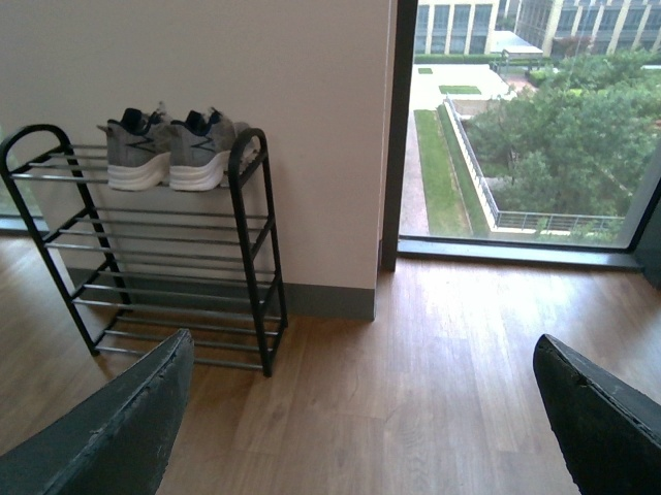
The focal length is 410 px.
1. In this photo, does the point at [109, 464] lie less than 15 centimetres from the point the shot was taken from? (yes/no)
yes
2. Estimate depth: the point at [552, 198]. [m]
1.244 metres
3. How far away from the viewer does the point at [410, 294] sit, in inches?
48.9 inches
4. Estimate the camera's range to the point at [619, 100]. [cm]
106.3 centimetres
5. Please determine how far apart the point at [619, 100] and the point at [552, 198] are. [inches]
12.0 inches
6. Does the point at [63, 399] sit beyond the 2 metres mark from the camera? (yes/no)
no
